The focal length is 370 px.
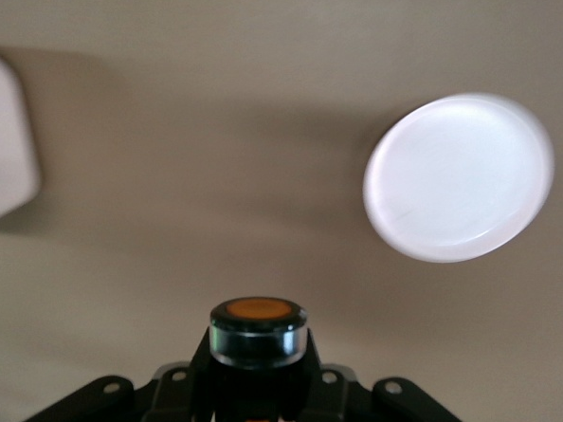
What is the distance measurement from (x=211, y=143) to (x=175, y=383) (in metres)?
0.348

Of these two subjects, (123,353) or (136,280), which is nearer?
(136,280)

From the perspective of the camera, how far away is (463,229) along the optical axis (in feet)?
1.348

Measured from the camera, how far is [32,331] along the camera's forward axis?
1.955 feet

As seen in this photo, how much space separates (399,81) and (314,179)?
0.453 ft

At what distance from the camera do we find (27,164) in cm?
47.1

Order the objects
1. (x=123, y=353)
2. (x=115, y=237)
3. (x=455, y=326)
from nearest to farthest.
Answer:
(x=455, y=326) < (x=115, y=237) < (x=123, y=353)

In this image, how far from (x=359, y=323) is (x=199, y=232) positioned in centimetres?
24.5

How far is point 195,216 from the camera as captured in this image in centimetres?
47.0

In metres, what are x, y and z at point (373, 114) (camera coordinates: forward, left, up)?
(0.390, -0.098, 0.103)

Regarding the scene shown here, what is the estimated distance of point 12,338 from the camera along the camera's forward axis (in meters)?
0.609

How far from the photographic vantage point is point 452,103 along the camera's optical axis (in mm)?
362

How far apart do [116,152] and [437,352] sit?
1.612 feet

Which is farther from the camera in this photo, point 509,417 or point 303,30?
point 509,417

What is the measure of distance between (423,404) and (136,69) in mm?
430

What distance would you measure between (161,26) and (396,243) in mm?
355

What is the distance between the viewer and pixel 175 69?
40.8 cm

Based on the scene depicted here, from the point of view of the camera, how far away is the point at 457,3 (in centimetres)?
34.2

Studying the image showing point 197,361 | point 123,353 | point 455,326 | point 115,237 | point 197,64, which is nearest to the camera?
point 197,361

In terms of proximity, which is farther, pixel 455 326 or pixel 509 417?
pixel 509 417

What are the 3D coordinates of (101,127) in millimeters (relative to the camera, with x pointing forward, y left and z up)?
(447, 218, 101)

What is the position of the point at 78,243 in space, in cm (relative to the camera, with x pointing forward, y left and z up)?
(51.5, 28.5, -4.5)

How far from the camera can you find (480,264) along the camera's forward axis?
43.1 centimetres
